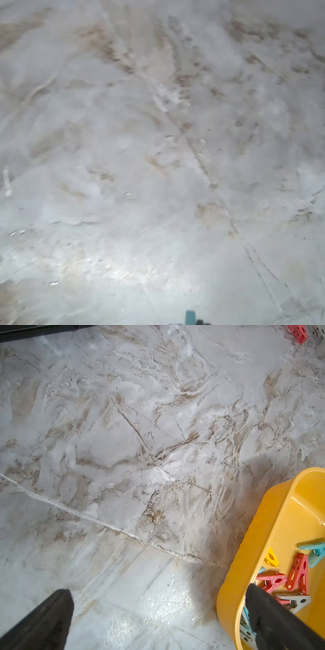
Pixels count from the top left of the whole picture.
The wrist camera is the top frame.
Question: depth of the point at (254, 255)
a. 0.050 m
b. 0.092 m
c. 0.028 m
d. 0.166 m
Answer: d.

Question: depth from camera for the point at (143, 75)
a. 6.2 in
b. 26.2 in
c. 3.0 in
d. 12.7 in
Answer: a.

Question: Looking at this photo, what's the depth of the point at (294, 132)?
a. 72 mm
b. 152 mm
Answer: b.

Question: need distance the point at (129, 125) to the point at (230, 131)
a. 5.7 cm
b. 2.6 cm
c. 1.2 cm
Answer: a.

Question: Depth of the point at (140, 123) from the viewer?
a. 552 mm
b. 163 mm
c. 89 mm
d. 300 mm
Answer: b.

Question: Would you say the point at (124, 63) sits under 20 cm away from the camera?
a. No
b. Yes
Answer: b.

